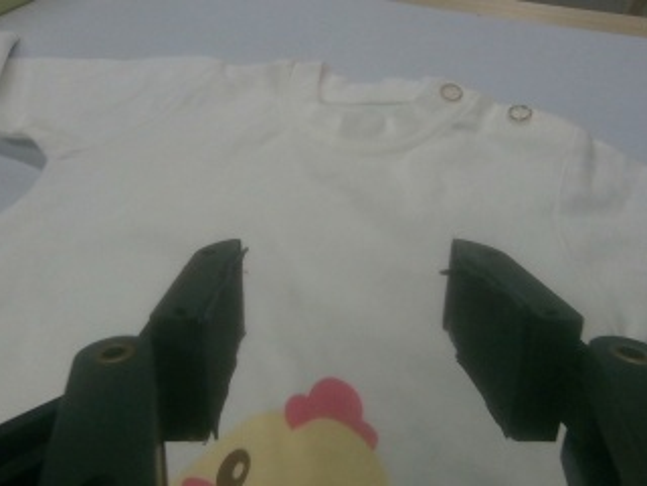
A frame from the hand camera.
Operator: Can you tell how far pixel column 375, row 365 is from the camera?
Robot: Roughly 15.6cm
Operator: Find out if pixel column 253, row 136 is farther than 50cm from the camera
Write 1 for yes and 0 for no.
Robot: 0
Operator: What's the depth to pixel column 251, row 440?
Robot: Roughly 14.0cm
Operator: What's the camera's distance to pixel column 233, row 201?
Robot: Roughly 21.4cm
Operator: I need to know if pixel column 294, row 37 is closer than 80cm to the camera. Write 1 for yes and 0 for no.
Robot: 1
